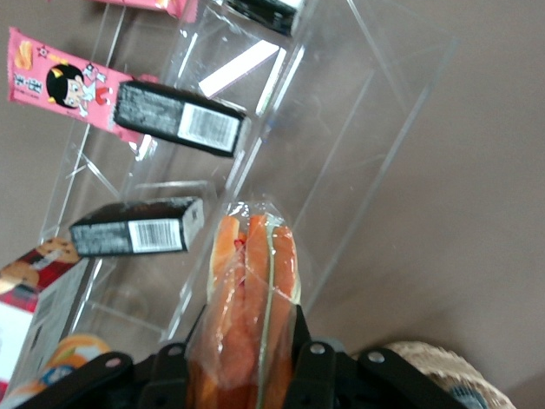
Looking at this photo, what's the depth of the sandwich at (252, 290)?
0.132 metres
Are the camera and point (371, 141) separated by more than 0.8 metres?
No
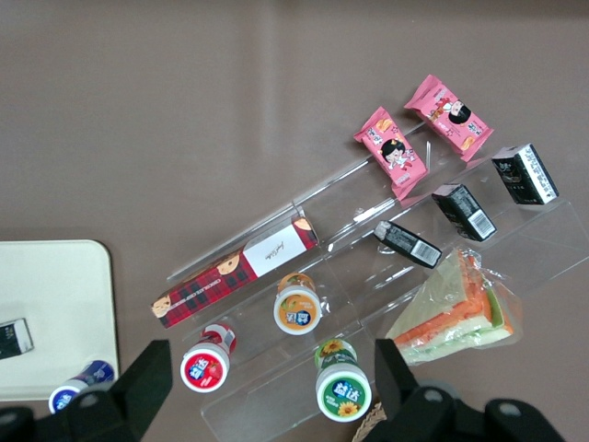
Looking at this photo, what's the depth of the sandwich at (458, 312)?
0.338 metres
Are the camera and the cream tray at (55, 295) separated by more than 0.9 metres?
No
